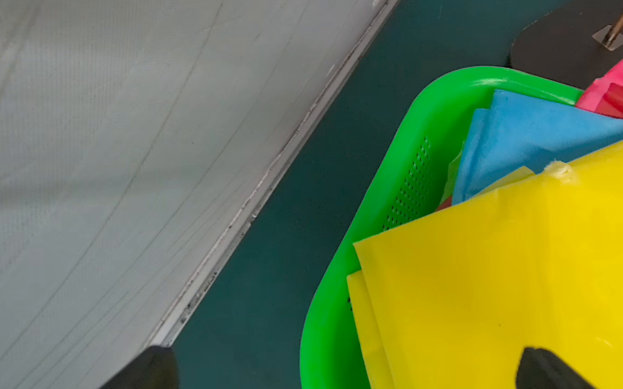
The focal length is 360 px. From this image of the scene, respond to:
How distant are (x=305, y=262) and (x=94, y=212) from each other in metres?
0.168

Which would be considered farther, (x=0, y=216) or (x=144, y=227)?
(x=144, y=227)

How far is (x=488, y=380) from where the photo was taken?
0.152 metres

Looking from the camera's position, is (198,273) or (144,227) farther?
(198,273)

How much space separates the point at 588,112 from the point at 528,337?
6.25 inches

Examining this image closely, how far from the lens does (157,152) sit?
0.294m

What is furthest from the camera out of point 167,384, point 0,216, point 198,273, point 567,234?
point 198,273

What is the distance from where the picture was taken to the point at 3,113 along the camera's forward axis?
20.1 cm

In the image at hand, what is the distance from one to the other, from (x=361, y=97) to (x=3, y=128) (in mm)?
296

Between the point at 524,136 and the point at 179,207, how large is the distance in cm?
28.8

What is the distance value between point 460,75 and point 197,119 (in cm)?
21.8

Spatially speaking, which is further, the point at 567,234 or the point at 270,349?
the point at 270,349

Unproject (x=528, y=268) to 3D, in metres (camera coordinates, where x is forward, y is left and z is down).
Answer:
(0.165, -0.105, 0.033)

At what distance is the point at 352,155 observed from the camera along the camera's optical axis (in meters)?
0.368

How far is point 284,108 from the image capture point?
0.401 meters

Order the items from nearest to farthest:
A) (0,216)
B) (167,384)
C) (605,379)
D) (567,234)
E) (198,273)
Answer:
1. (167,384)
2. (605,379)
3. (567,234)
4. (0,216)
5. (198,273)

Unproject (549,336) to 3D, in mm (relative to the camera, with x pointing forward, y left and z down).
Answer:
(153, -106, 59)

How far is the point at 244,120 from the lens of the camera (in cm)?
35.8

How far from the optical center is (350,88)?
40.3cm

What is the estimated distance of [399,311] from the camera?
0.171 meters

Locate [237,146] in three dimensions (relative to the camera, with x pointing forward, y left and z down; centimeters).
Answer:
(36.8, 7.2, -4.6)

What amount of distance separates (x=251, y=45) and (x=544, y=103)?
243 mm

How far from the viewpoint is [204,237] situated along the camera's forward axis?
1.258 ft
